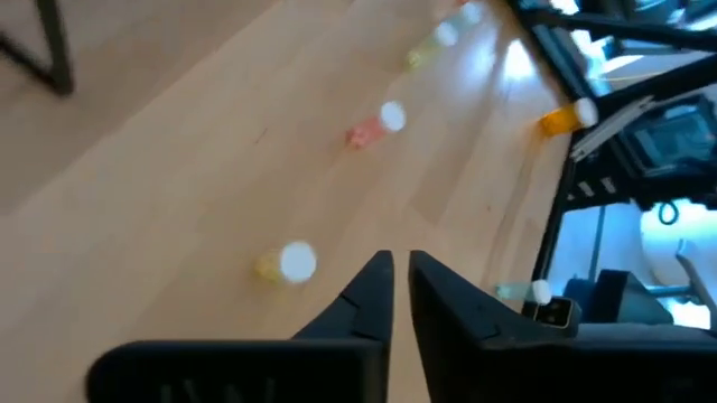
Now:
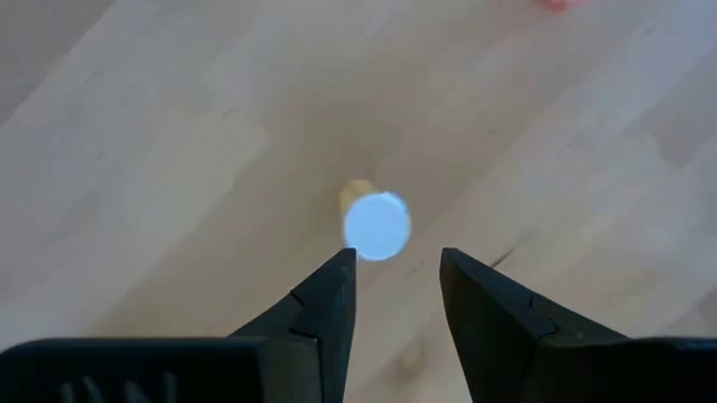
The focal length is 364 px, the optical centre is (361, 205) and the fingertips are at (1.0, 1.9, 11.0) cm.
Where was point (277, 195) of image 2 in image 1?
[212, 267]
